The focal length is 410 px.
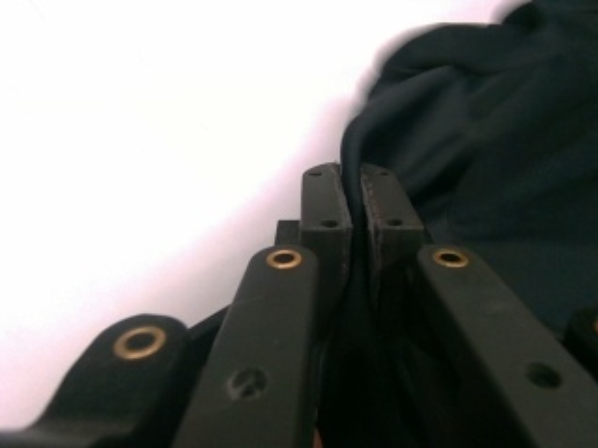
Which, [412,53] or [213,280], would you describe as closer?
[213,280]

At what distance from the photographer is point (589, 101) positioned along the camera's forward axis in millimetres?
212

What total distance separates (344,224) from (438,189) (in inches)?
3.92

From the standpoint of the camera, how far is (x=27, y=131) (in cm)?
17.9

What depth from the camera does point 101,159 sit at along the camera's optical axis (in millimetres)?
176

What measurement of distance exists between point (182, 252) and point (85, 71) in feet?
0.390

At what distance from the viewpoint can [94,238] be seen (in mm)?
153

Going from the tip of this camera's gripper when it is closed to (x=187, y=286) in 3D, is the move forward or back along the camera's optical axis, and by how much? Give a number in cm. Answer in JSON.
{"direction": "forward", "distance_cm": 4.0}

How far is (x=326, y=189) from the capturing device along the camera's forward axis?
0.105 metres

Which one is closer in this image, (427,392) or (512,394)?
(512,394)

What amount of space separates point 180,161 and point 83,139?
43 millimetres

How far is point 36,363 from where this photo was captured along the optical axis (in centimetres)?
12.6

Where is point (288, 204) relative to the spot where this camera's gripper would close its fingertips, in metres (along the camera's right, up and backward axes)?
(-0.016, 0.004, -0.069)

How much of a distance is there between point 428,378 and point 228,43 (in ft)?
0.735

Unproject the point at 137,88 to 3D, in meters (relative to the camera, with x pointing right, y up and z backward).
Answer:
(-0.080, 0.067, -0.206)

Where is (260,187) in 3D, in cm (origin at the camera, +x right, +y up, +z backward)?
(-1.6, 1.6, -17.9)

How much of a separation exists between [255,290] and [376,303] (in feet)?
0.106

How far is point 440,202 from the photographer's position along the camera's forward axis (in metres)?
0.173

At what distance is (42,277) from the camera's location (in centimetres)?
14.2

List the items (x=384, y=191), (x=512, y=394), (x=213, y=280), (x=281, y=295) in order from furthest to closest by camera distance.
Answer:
1. (x=213, y=280)
2. (x=384, y=191)
3. (x=281, y=295)
4. (x=512, y=394)

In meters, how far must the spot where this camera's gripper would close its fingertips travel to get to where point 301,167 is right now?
0.087

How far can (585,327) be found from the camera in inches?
2.38

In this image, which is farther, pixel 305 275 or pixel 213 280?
pixel 213 280

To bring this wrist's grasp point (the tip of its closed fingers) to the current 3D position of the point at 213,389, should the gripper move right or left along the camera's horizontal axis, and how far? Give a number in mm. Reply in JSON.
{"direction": "left", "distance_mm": 22}

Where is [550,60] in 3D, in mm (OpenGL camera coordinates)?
(137, 89, -212)

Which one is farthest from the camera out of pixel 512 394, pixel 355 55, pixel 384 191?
pixel 355 55

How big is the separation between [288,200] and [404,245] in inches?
3.80
